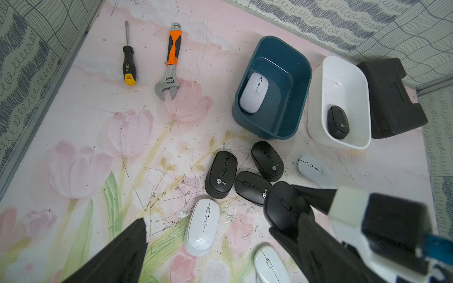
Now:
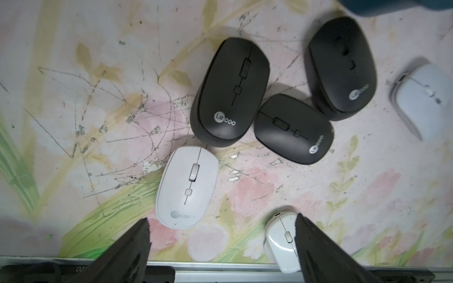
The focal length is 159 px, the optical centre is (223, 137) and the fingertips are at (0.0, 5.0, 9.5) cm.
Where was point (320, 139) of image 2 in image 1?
[266, 189]
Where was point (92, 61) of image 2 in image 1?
[166, 163]
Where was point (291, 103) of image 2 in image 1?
[249, 174]
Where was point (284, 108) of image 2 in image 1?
[246, 176]
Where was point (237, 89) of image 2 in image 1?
[225, 169]
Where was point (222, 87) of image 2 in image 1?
[218, 169]
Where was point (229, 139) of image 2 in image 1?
[224, 192]
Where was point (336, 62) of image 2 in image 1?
[262, 156]
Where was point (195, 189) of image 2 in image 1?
[209, 221]
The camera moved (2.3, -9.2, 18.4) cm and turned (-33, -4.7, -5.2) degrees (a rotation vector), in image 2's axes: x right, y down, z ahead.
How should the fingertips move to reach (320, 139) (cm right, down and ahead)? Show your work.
In image 1: (266, 189)
Lens distortion: small
With the camera's turn undone = (266, 189) rotated by (33, 4.7, 5.2) degrees = (279, 99)
Parallax in x = 279 - 320 = -41 px
Pixels from centre = 279 - 223 = 56 px
Depth = (focal length × move right - pixels from centre × move ahead) / parallax = (159 × 2.3 - 56 × 18.4) / (-41) = (365.7 - 1030.4) / (-41) = -664.7 / (-41) = 16.2 cm
Right of the camera = (x - centre x) × depth / focal length = (320 - 223) × 16.2 / 159 = 9.9 cm
Down from the camera = (y - centre y) × depth / focal length = (139 - 137) × 16.2 / 159 = 0.2 cm
Offset = (right, down, depth) - fingertips = (9.9, 0.2, 16.2) - (0.0, 5.0, 9.5) = (9.9, -4.8, 6.7) cm
If I closed now, would that point be between the fingertips? no
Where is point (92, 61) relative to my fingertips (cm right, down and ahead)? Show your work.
In image 1: (166, 163)
Lens distortion: small
With the camera's turn undone = (166, 163) rotated by (33, 4.7, 5.2) degrees = (179, 63)
Parallax in x = 179 - 92 = 87 px
Pixels from centre = 179 - 223 = -44 px
Depth = (focal length × move right - pixels from centre × move ahead) / parallax = (159 × 2.3 - (-44) × 18.4) / 87 = (365.7 - (-809.6)) / 87 = 1175.3 / 87 = 13.5 cm
Right of the camera ≈ -11.1 cm
Down from the camera ≈ -6.1 cm
Offset = (right, down, depth) - fingertips = (-11.1, -6.1, 13.5) - (0.0, 5.0, 9.5) = (-11.1, -11.1, 4.0) cm
If I closed now, would that point be between the fingertips? no
